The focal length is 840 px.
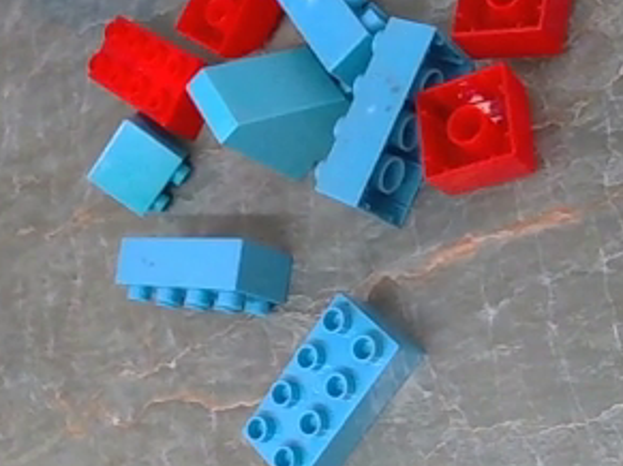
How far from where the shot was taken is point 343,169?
0.284 m

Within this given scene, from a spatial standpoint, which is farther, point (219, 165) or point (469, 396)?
point (219, 165)

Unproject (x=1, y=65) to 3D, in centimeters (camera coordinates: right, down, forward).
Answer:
(-17.2, -9.2, 47.5)

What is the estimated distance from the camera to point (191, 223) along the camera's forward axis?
0.363m

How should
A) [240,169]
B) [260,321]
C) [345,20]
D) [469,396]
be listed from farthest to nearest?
1. [240,169]
2. [260,321]
3. [345,20]
4. [469,396]

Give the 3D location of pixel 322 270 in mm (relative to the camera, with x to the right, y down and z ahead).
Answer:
(4, 15, 318)

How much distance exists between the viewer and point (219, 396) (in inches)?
13.07

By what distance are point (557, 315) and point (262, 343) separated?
0.117m

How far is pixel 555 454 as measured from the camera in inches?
9.91

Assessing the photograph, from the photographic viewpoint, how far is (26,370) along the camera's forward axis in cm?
40.4

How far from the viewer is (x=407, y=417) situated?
283 millimetres

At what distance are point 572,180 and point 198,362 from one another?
0.165m

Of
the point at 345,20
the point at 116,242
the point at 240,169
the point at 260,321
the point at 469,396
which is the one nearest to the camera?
the point at 469,396

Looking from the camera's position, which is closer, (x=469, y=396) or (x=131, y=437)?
(x=469, y=396)

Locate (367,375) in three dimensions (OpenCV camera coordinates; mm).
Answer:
(18, 48, 275)

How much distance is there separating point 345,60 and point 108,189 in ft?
0.409

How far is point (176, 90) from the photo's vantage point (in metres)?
0.358

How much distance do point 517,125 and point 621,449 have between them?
10.4 cm

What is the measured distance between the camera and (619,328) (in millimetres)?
251

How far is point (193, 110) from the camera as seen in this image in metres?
0.365

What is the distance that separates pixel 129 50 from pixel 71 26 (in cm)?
8.3

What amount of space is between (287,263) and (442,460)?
0.098 m

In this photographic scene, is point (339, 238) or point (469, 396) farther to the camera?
point (339, 238)
